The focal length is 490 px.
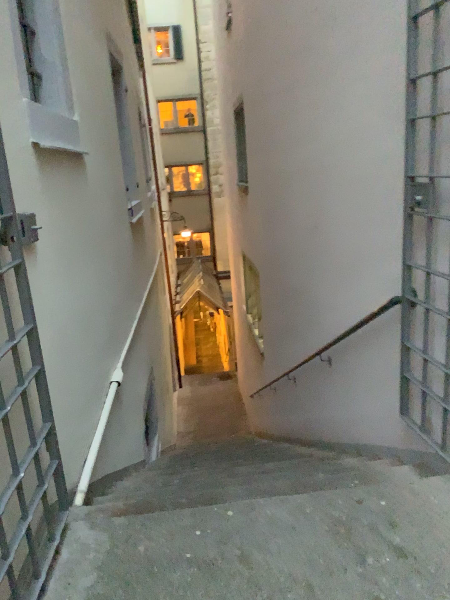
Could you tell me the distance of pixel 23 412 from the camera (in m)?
1.57

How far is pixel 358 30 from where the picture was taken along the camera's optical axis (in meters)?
2.59

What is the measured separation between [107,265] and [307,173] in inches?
67.2

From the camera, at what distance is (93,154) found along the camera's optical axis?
347cm

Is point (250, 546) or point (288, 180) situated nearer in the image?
point (250, 546)

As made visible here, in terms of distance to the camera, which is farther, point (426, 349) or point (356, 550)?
point (426, 349)

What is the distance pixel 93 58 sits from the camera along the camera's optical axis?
3.79 meters

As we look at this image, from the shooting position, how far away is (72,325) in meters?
2.53

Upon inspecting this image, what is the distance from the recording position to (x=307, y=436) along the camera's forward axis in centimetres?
474

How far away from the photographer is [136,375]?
14.4ft

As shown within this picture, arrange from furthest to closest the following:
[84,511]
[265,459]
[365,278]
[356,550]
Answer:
[265,459]
[365,278]
[84,511]
[356,550]

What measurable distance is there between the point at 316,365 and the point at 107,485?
215 centimetres

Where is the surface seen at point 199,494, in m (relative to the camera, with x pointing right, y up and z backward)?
(-0.11, -0.86, -2.10)

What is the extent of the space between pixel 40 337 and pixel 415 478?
1.62m

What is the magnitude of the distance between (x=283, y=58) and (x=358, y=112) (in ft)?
5.65

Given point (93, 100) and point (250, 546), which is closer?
point (250, 546)

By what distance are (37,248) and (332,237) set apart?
81.6 inches

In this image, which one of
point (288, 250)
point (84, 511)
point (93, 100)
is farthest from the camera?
point (288, 250)

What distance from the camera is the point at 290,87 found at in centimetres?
402

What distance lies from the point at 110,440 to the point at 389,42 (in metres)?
3.13

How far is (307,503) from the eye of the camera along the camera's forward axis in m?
1.85

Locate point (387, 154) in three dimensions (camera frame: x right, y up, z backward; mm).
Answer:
(793, 676, -2396)

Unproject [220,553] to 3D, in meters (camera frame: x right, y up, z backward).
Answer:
(-0.01, -0.88, -1.66)
